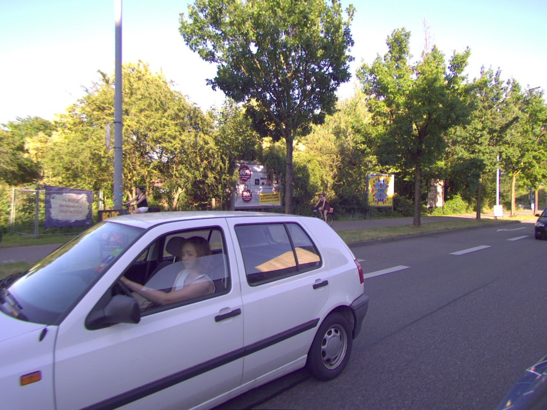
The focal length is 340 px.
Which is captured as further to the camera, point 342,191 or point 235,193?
point 342,191

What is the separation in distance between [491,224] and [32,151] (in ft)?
84.0

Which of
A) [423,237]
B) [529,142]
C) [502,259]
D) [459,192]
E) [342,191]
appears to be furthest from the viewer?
[459,192]

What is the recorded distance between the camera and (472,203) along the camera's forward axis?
41.5m

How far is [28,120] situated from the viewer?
23.4 meters

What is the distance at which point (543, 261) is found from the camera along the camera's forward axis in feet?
28.3

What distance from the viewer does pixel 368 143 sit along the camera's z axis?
750 inches

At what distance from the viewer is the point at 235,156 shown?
21.4m

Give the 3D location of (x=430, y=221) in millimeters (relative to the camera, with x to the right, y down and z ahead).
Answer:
(9706, 989, 21306)

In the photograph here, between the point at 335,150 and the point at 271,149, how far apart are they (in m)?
4.69

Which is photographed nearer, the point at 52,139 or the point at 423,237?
the point at 423,237

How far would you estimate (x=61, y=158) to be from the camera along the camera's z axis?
1492 cm

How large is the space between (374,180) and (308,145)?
24.9ft

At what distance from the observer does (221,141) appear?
699 inches

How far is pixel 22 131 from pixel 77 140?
13.1 m

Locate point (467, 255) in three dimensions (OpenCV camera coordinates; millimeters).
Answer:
(5313, 1321, 9490)

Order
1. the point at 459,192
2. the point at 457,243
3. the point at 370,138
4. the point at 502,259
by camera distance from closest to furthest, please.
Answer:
the point at 502,259 < the point at 457,243 < the point at 370,138 < the point at 459,192

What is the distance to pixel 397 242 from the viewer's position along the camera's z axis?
497 inches

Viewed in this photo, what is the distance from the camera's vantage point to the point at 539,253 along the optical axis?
999 cm

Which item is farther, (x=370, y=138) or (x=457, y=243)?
(x=370, y=138)

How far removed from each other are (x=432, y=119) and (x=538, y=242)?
689 centimetres

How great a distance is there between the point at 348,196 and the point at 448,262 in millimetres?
18551

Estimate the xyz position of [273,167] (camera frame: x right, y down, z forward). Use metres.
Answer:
(-0.01, -2.29, 21.32)
